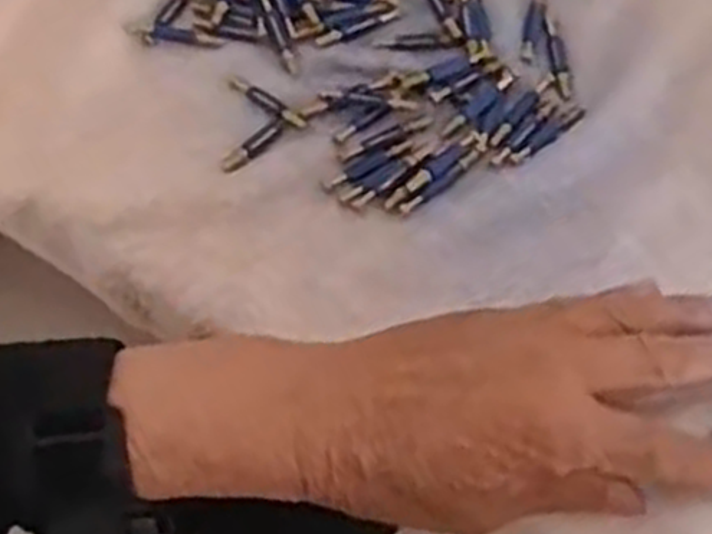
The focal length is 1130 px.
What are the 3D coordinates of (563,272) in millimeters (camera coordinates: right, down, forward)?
(76, 1, 437)

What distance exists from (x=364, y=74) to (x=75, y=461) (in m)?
0.194

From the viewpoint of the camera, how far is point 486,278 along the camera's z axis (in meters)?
0.434

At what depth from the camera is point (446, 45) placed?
473 millimetres

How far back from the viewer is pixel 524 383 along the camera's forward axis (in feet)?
1.192

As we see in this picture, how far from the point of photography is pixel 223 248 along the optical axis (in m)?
0.431

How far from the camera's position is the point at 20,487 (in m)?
0.371

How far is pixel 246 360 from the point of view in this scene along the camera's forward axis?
1.228 ft

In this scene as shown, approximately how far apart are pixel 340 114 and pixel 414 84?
3.3 cm

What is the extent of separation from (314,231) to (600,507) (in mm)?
140

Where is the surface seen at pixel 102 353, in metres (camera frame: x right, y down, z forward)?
(-0.086, 0.029, 0.379)

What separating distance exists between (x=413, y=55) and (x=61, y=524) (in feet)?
0.757

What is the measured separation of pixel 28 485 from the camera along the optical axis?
14.68 inches

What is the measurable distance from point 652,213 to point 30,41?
0.857ft

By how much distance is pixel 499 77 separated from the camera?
0.465 metres

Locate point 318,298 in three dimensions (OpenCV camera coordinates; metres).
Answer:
(-0.015, 0.011, 0.429)

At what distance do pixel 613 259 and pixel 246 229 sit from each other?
139 millimetres

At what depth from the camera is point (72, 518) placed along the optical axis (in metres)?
0.389
